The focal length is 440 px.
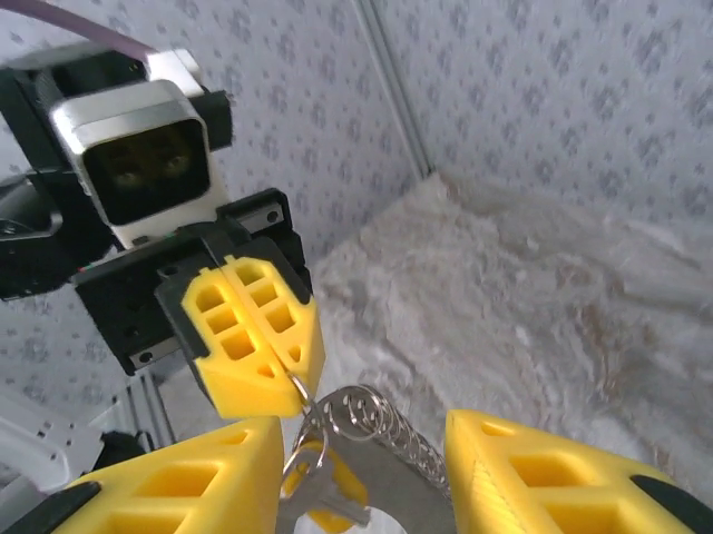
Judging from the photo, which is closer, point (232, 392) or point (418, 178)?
point (232, 392)

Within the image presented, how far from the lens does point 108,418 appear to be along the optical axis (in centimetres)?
76.5

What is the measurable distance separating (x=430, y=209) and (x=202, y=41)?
494 millimetres

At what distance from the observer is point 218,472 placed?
0.068 meters

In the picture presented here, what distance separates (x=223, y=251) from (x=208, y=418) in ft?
1.862

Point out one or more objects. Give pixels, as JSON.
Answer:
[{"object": "small key", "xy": [320, 490]}]

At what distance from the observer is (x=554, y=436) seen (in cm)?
7.7

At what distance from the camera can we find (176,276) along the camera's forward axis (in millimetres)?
175

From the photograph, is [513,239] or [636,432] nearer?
[636,432]

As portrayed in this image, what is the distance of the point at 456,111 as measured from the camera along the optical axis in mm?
828

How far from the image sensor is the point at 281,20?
749mm

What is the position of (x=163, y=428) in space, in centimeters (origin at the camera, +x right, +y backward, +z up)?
(-31.0, -68.7, -25.7)

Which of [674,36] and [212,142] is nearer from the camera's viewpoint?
[212,142]

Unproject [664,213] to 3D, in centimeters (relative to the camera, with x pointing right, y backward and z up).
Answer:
(43.7, -61.4, 7.8)

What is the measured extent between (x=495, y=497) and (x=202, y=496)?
0.042 meters

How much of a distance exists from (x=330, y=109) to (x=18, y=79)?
2.287 ft

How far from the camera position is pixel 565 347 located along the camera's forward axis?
20.51 inches

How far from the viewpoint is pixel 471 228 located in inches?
30.04
